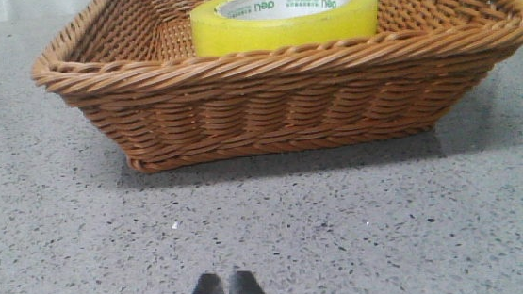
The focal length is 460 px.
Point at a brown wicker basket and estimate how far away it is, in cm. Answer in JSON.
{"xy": [176, 108], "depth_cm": 21.7}
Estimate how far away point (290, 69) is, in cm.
19.5
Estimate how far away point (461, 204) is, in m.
0.21
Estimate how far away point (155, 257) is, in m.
0.20
